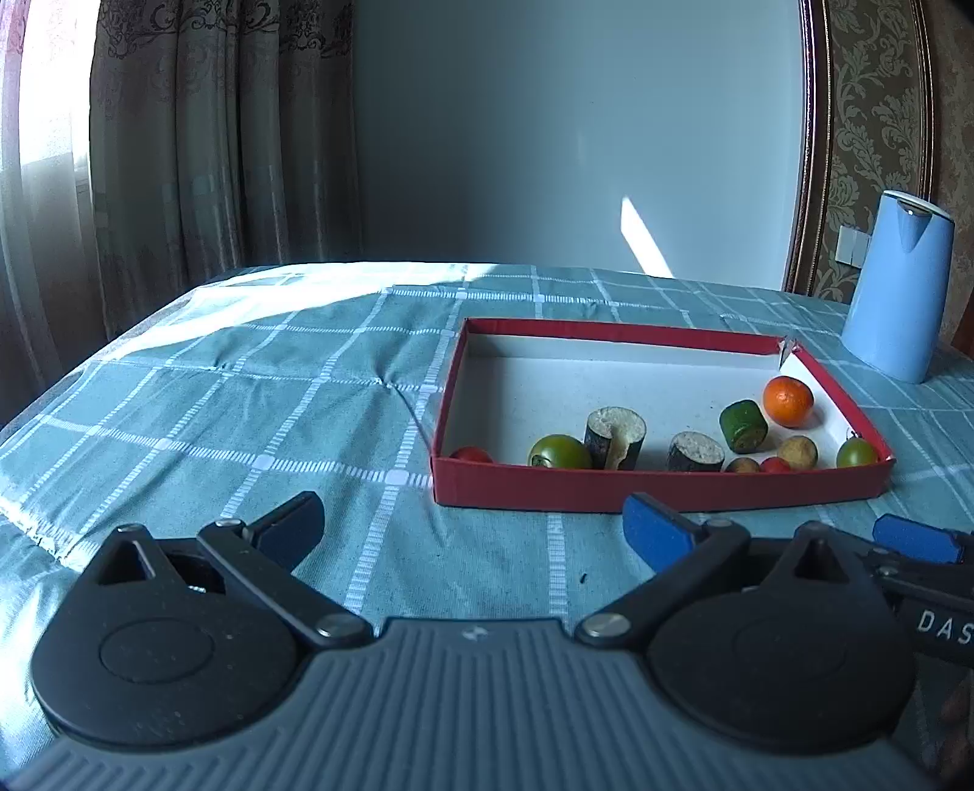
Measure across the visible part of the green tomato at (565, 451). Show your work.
Real size ≈ 3.1 cm
Opposite edges: (530, 451), (588, 451)
Size in pixels = 588 - 530 = 58 px
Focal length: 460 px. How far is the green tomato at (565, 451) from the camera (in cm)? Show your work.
Depth = focal length × real size / size in pixels = 460 × 3.1 / 58 = 24.6 cm
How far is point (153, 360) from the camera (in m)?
0.374
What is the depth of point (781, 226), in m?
0.865
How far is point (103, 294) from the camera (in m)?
0.572
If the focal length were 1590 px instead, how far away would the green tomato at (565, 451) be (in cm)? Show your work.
Depth = focal length × real size / size in pixels = 1590 × 3.1 / 58 = 85.0 cm
